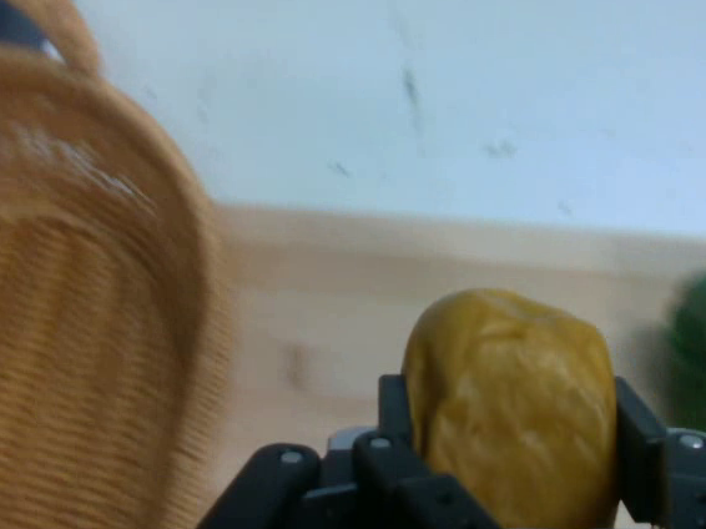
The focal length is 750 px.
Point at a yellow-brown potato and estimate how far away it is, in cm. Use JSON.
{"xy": [513, 402], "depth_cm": 15.3}
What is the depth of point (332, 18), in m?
0.440
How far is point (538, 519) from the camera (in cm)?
14.6
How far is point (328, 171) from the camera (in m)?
0.401
